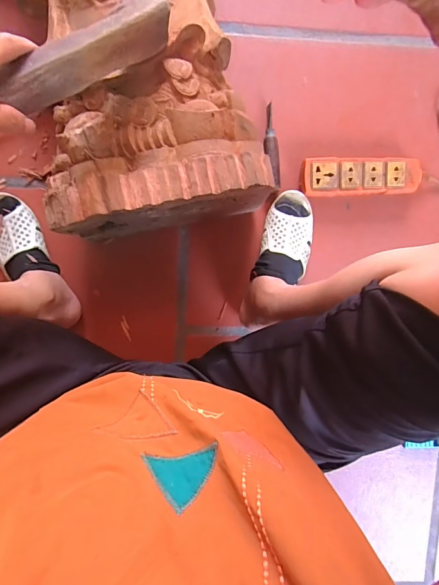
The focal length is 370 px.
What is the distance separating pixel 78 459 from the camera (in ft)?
0.877

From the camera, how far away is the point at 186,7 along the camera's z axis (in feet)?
1.483

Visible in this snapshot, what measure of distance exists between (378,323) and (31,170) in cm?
60.9

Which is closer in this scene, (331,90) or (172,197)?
(172,197)

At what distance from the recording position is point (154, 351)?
0.674m

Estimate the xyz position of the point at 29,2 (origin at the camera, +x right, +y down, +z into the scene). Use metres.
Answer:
(-0.247, -0.379, 0.479)

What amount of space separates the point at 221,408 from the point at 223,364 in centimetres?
8.1

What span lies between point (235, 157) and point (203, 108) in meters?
0.075

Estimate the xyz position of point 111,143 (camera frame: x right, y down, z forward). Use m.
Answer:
(-0.128, -0.176, 0.435)

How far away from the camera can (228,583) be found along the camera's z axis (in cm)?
20.4

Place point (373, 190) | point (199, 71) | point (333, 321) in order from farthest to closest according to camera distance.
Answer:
point (373, 190) > point (199, 71) > point (333, 321)

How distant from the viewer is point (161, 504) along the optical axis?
255 millimetres

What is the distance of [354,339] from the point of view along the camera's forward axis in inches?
11.33

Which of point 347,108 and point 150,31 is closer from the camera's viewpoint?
point 150,31

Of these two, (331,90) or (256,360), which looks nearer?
(256,360)

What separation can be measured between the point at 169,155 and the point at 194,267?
0.255m

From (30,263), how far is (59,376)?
0.250 m

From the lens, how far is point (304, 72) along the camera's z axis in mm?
631

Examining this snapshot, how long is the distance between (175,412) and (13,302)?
0.314 metres

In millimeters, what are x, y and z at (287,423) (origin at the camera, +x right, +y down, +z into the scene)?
(67, 129, 360)

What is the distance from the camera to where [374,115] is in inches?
25.39

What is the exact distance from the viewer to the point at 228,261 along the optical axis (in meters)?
0.654

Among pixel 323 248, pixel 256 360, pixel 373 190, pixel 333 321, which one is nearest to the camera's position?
pixel 333 321
